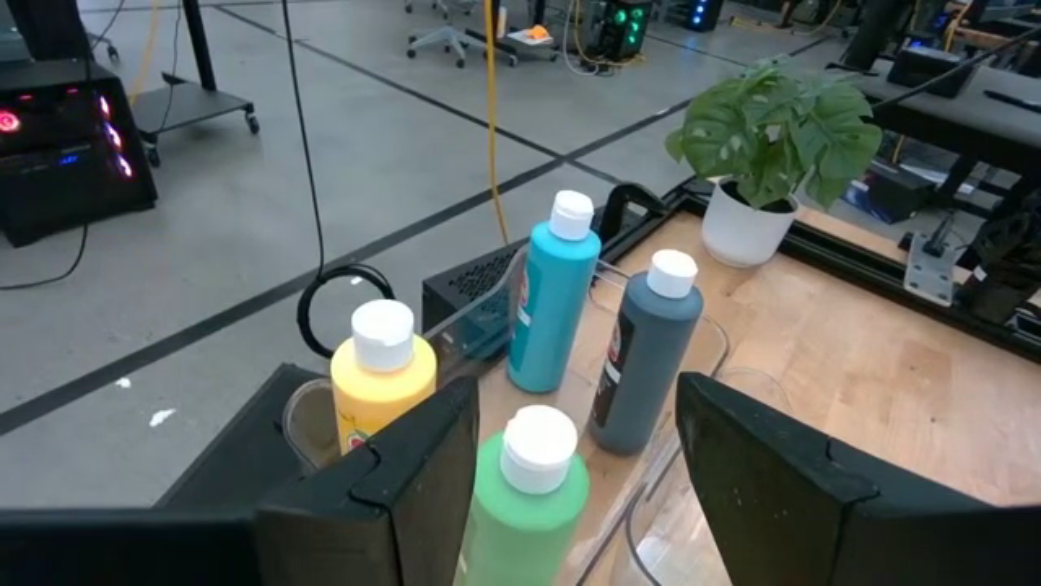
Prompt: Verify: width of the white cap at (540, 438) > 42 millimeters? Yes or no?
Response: no

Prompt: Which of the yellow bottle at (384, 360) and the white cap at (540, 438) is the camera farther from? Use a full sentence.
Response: As for the yellow bottle at (384, 360) and the white cap at (540, 438), the farther away is the yellow bottle.

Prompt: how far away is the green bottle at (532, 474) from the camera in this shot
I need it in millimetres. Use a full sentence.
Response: From where the picture was taken, the green bottle at (532, 474) is about 197 millimeters away.

